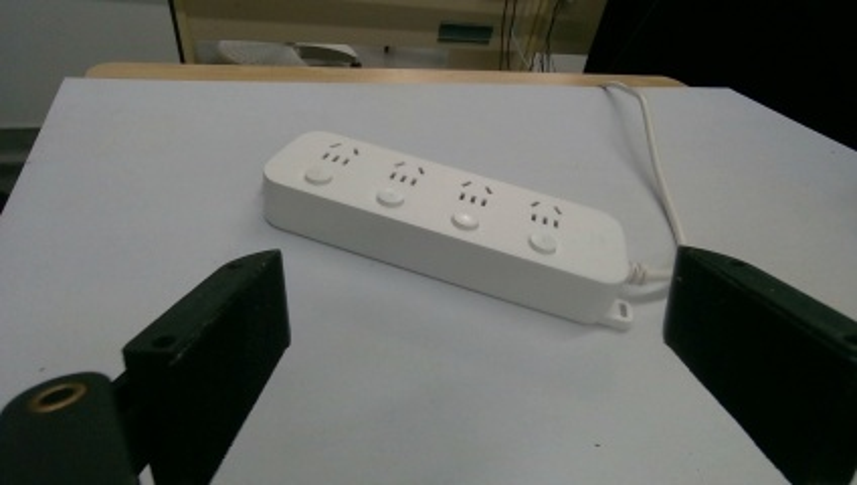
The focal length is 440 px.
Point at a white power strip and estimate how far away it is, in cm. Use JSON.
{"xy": [502, 239], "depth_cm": 22.7}
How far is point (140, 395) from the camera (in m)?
0.06
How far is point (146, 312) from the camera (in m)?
0.19
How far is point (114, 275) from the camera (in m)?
0.20
